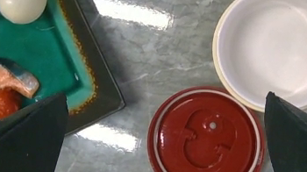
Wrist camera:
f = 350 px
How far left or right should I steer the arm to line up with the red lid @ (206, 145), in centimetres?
Approximately 3.7 cm to the right.
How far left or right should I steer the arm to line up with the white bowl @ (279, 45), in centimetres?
Approximately 10.5 cm to the right.
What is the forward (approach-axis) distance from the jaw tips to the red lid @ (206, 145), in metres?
0.080 m from the fingertips.
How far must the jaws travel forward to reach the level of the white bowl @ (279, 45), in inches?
Approx. 5.7 in.
